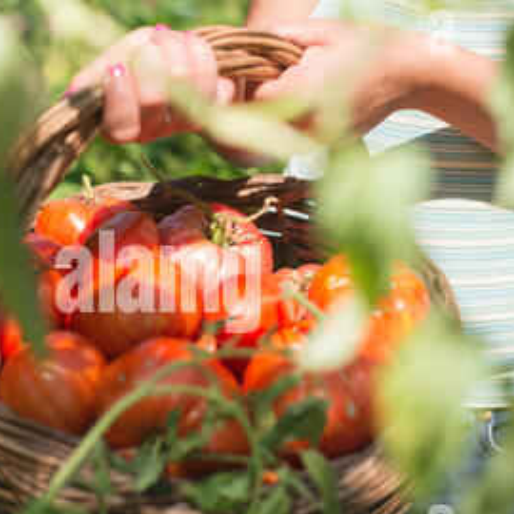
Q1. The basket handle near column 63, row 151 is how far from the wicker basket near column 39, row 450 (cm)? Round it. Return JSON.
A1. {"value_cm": 17}

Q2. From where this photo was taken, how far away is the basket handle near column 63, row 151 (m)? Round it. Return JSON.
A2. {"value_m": 0.66}

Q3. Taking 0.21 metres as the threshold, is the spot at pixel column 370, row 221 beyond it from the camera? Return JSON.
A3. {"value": true}

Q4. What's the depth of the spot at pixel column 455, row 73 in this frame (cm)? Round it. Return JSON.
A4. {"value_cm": 78}

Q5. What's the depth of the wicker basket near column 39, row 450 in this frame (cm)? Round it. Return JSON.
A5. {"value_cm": 62}

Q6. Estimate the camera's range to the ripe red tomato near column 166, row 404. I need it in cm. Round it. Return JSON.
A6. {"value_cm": 65}

